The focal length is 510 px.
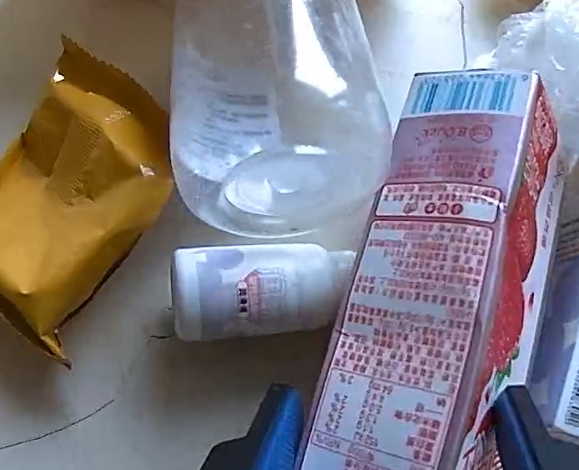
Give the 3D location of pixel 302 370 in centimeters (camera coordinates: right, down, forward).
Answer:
(0.3, 4.2, 15.9)

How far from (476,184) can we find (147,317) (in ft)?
0.343

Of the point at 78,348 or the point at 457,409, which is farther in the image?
the point at 78,348

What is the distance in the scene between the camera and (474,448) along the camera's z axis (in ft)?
0.340

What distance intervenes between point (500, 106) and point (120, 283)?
0.123 meters

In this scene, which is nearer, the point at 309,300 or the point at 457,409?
the point at 457,409

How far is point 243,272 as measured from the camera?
14.1 cm

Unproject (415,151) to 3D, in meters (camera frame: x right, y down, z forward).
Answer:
(0.032, -0.022, 0.131)

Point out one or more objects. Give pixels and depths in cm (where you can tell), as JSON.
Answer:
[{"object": "strawberry milk carton", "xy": [414, 302], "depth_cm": 11.7}, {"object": "yellow wrapper", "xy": [45, 225]}, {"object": "clear plastic bottle", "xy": [271, 87]}, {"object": "small white bottle", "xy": [248, 289], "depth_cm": 14.0}]

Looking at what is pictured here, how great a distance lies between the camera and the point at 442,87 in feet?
0.442

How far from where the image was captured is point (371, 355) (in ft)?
0.384

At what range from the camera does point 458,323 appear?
0.357ft

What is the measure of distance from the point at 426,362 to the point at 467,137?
57mm

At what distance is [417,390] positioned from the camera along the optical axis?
0.107m

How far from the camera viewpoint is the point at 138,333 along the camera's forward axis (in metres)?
0.154

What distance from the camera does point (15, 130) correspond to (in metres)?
0.158

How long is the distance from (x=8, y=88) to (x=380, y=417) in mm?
161
